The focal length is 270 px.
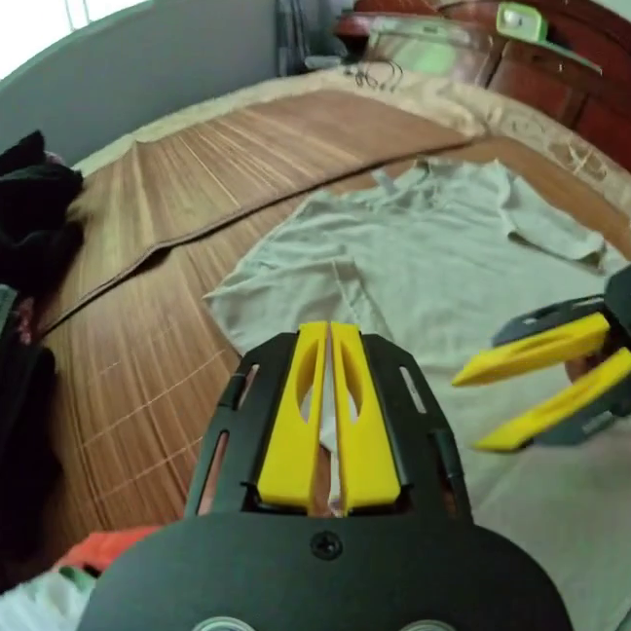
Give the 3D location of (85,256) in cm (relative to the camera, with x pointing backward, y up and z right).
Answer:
(-41.3, 11.8, -44.0)

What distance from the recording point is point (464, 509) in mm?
52

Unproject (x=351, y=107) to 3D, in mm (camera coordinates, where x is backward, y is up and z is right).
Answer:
(-746, 676, 108)

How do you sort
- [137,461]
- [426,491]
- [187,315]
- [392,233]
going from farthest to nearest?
[392,233] → [187,315] → [137,461] → [426,491]

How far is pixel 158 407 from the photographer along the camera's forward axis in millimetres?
258

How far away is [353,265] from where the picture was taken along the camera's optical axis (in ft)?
1.116

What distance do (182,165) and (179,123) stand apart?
0.473 metres

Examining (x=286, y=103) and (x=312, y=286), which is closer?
(x=312, y=286)

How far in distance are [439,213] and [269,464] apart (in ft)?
1.450

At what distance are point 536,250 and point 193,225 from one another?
1.827 ft

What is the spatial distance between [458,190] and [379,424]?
51.0 centimetres

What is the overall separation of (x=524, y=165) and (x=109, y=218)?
1.006 m

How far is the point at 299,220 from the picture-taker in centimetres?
38.7

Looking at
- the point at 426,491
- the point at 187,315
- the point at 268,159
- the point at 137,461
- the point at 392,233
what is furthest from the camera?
the point at 268,159

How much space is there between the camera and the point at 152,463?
225mm

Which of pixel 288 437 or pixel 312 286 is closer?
pixel 288 437

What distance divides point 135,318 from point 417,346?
0.351m

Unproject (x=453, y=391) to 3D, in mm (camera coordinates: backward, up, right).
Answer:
(-247, -75, 138)

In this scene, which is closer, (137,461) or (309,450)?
(309,450)

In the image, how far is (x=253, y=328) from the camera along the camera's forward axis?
0.982 feet

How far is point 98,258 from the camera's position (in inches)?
15.76

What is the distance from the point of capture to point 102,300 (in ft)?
1.133

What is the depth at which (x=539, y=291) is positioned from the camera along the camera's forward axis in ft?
1.004
